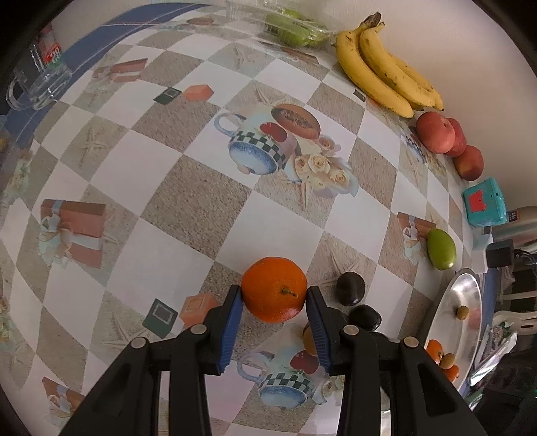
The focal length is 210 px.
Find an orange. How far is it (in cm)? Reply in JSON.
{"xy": [274, 289], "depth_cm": 10.6}
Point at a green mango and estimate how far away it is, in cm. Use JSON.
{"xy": [441, 249], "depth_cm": 17.7}
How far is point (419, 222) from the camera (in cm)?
20.5
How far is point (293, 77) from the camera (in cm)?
19.1
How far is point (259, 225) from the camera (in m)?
0.152
